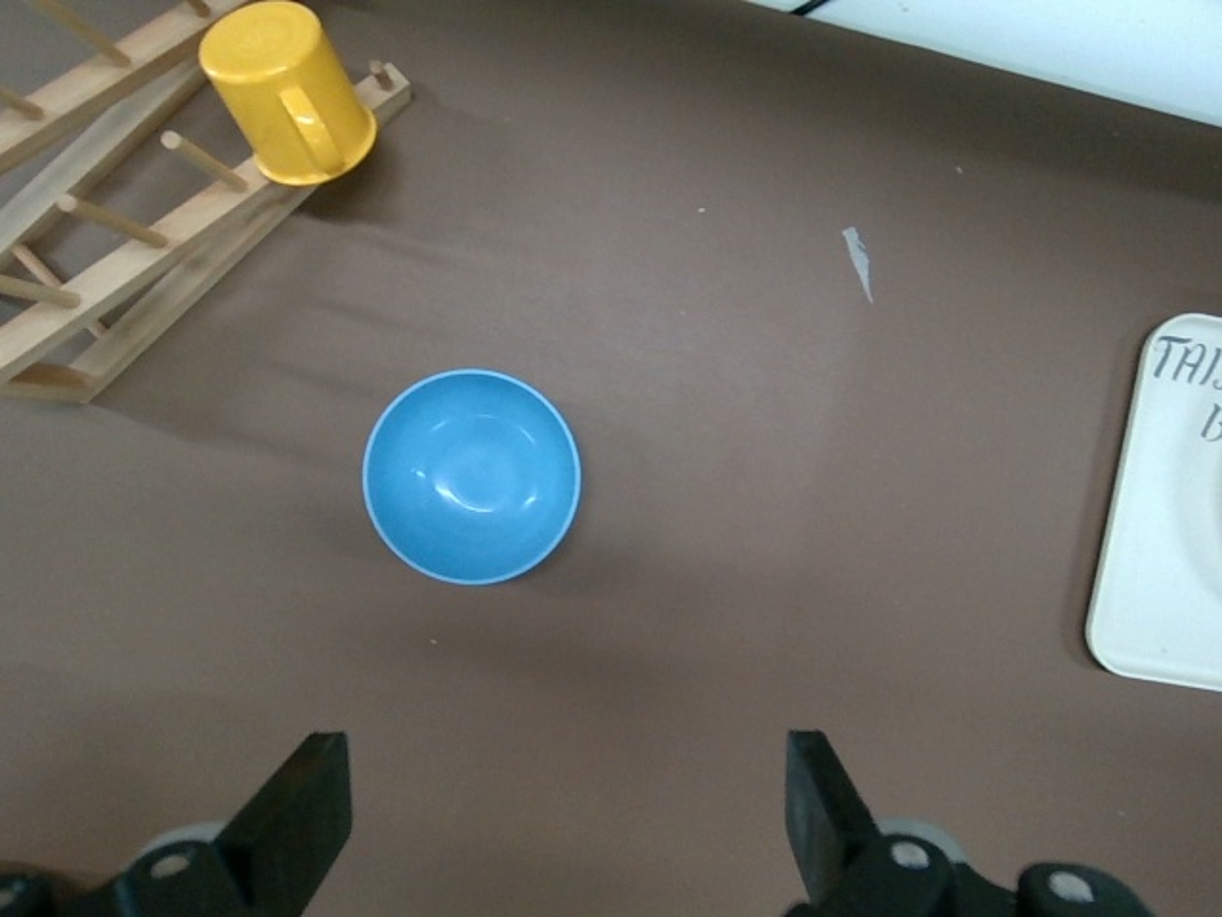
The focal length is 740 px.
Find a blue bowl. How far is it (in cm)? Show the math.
Pixel: (472, 476)
Edges: (361, 477), (581, 477)
Apparent size = 581 - 361 = 220 px
Real size ≈ 13.6 cm
Depth = focal length * real size / apparent size = 740 * 13.6 / 220 = 45.7 cm
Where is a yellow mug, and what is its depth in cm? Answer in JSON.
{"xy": [293, 92], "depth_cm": 38.5}
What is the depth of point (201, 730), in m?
0.512
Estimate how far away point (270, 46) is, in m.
0.380
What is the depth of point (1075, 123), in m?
0.518
